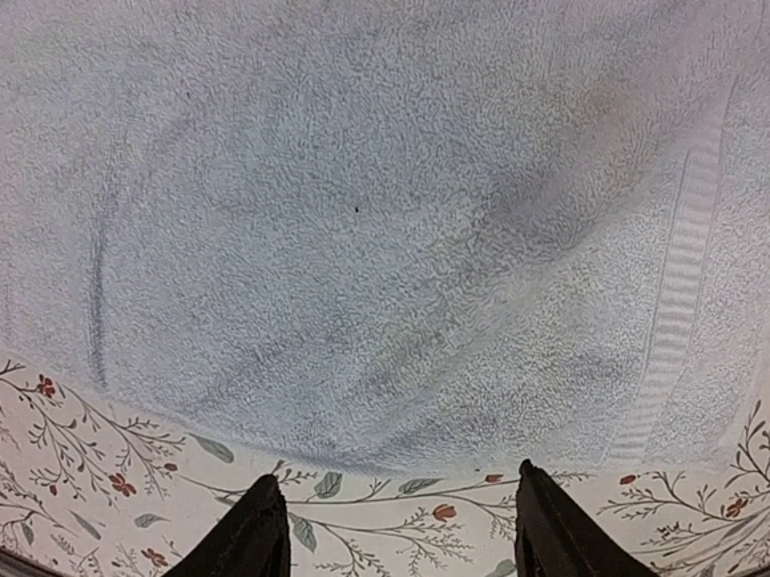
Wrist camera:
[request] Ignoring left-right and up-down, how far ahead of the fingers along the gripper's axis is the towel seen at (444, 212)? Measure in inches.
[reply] 4.0 inches
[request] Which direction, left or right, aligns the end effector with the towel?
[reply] Right
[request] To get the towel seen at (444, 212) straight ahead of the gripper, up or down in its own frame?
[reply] Up
